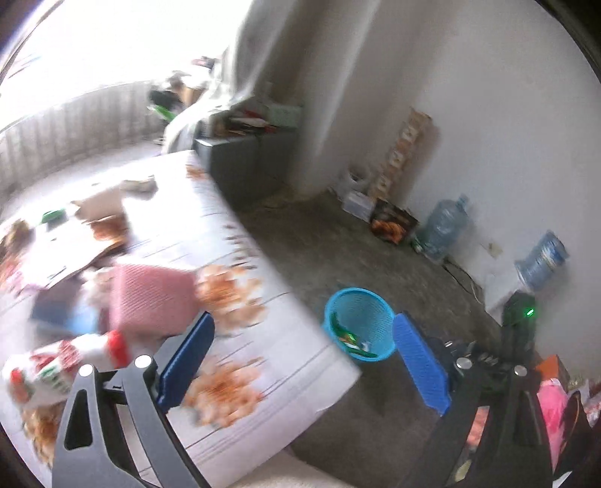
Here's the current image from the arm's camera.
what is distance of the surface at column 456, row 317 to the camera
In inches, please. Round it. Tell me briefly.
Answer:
The surface at column 456, row 317 has a depth from the camera of 42 inches.
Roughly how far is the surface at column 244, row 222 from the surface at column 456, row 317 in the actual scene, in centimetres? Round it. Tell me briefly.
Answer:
Straight-line distance, the surface at column 244, row 222 to the surface at column 456, row 317: 127 centimetres.
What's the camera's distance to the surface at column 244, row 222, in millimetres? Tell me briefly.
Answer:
In camera coordinates, the surface at column 244, row 222 has a depth of 1106 millimetres.
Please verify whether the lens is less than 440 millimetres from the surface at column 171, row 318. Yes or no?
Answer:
yes
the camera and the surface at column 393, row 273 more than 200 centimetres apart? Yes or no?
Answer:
no
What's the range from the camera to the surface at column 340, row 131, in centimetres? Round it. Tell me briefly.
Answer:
The z-distance from the camera to the surface at column 340, row 131 is 119 centimetres.
